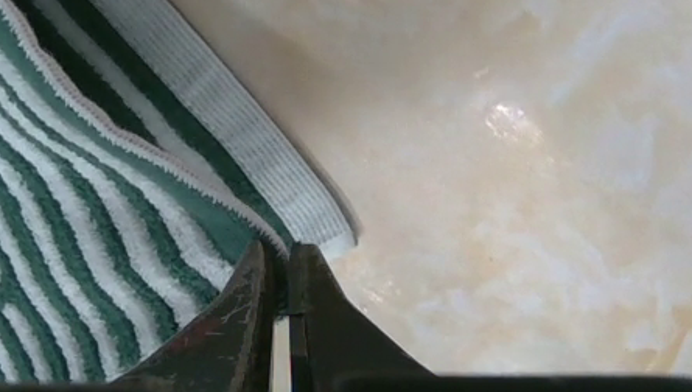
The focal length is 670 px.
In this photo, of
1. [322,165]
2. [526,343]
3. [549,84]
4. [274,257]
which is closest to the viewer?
[274,257]

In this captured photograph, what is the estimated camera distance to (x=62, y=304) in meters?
0.222

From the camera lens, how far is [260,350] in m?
0.086

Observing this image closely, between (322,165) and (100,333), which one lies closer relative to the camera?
(322,165)

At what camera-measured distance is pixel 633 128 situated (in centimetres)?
17.8

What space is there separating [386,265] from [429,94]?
0.059m

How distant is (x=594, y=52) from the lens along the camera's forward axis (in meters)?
0.169

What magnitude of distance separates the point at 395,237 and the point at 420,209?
0.51 inches

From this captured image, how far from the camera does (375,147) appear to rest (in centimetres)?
19.3

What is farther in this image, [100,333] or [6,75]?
[100,333]

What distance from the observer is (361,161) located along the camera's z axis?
196 millimetres

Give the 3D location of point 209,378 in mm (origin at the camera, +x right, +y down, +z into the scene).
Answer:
(-15, 20, 76)

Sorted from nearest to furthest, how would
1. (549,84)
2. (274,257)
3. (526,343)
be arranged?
1. (274,257)
2. (549,84)
3. (526,343)

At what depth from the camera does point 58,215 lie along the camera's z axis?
20.6 centimetres

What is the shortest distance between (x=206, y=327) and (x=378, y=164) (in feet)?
0.360

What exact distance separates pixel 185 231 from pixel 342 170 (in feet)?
0.167

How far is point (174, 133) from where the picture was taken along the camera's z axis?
19.4 cm

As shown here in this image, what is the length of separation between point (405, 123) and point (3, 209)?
0.130m

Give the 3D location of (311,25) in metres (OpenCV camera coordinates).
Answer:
(-0.009, -0.046, 0.177)

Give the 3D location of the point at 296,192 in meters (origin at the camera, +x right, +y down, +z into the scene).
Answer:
(-0.015, -0.001, 0.201)

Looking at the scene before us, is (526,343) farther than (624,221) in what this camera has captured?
Yes

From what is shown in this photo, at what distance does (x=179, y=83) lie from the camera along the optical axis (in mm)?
188

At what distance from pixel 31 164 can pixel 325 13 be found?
10.1cm
